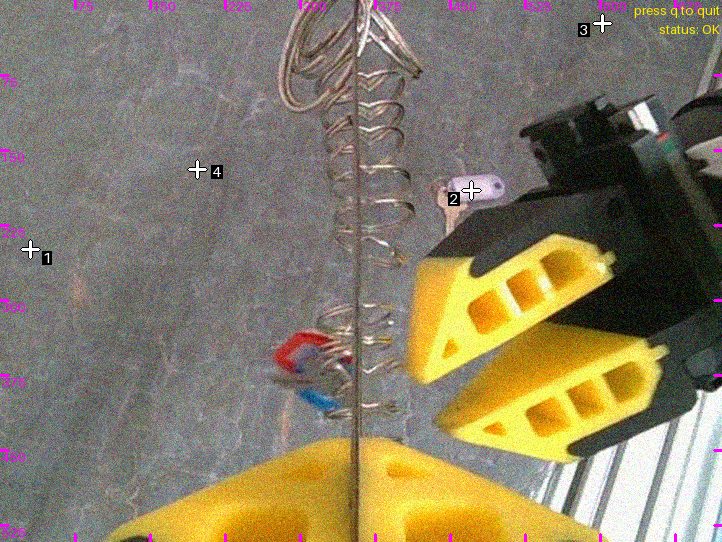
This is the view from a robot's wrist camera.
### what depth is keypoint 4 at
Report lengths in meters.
0.504

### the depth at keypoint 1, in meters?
0.468

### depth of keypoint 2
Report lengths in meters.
0.518

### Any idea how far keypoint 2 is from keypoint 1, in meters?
0.343

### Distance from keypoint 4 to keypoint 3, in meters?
0.407

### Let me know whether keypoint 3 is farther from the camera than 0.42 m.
yep

